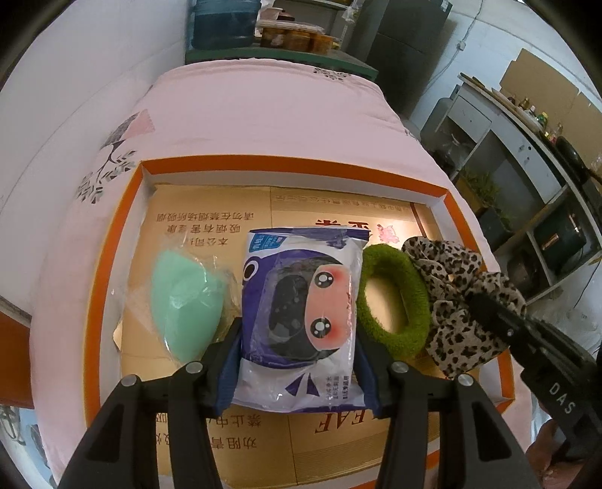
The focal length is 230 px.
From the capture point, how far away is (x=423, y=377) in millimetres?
68

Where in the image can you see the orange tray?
(113, 241)

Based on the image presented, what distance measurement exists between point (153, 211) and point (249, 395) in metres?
0.152

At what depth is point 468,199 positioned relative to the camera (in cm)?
98.8

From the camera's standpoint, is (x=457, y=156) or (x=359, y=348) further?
(x=457, y=156)

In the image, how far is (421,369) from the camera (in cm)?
13.8

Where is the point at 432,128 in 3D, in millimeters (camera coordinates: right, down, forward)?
(927, -926, 1201)

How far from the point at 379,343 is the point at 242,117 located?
0.299 meters

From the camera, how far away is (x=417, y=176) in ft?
0.878

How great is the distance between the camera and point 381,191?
204 millimetres

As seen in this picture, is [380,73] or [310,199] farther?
[380,73]

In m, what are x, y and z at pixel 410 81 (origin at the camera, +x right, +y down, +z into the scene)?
(1.044, -1.691, 1.455)

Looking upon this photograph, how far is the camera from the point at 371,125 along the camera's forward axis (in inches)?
12.50

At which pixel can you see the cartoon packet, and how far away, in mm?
[301,320], 98 mm

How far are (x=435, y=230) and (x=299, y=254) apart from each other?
17.4 centimetres

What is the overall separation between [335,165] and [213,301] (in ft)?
0.463

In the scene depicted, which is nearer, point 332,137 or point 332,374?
point 332,374

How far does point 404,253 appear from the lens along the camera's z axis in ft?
0.511

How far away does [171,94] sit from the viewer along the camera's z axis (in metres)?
0.277
